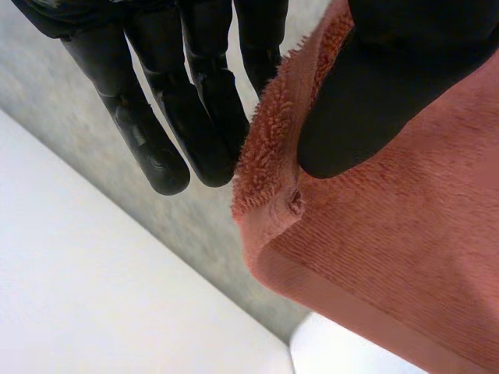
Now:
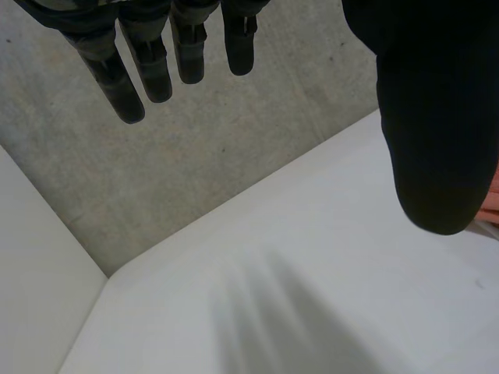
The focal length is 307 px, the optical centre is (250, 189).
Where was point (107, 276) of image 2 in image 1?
[287, 344]
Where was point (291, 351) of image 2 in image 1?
out of view
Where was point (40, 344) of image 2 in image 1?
out of view
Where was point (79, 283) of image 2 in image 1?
[277, 358]
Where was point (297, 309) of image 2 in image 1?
out of view
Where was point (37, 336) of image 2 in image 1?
out of view
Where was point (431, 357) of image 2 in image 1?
out of view
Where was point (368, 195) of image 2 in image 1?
out of view
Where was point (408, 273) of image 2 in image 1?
out of view
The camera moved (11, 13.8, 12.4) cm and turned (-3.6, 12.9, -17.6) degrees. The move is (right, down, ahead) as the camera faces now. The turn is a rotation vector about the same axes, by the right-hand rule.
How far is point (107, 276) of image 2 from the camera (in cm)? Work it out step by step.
Match in image 1: (287, 344)
Lens distortion: small
Corrected for the turn = (287, 344) rotated by (3.6, -12.9, 17.6) degrees = (173, 316)
Parallax in x = 173 − 107 = 66 px
Pixels from centre = 173 − 250 = -77 px
Depth = (focal length × move right − pixels from centre × move ahead) ÷ parallax = (307 × 11 − (-77) × 12.4) ÷ 66 = (3377 − (-954.8)) ÷ 66 = 4331.8 ÷ 66 = 65.6 cm
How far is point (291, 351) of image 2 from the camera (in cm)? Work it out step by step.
Match in image 1: out of view, so can't triangulate
Depth by eye ≈ 22.1 cm
